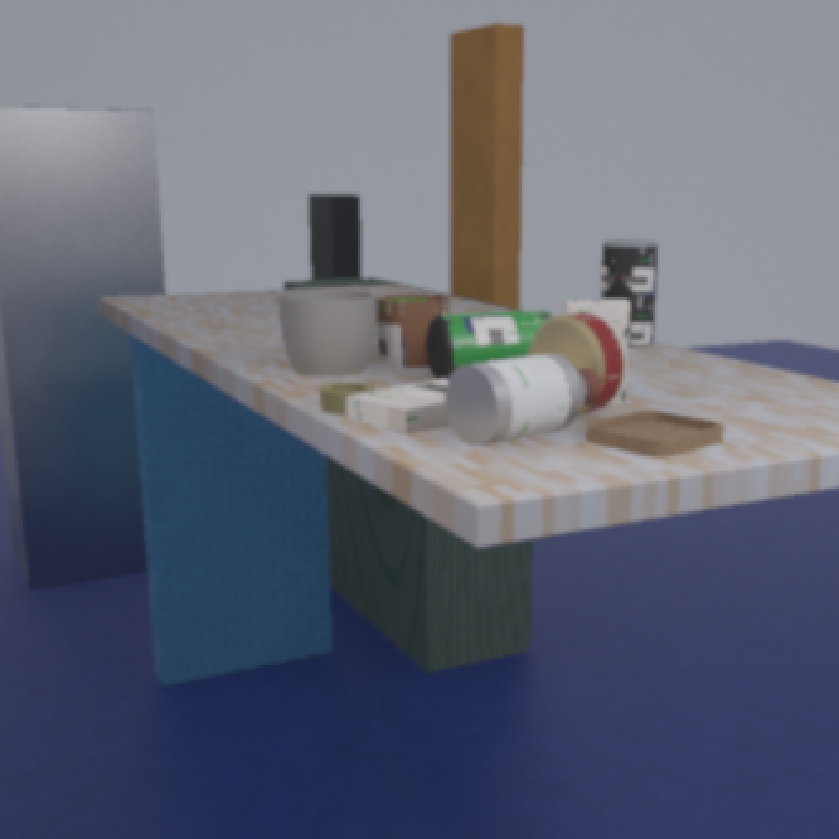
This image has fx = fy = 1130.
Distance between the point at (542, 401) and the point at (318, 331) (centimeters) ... 34 centimetres
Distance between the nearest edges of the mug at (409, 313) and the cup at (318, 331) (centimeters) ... 1 centimetre
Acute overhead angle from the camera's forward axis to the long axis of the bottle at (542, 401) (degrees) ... 52 degrees
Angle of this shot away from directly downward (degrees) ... 78 degrees
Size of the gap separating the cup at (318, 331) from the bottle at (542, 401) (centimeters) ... 26 centimetres
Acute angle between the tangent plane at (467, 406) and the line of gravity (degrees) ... 0 degrees
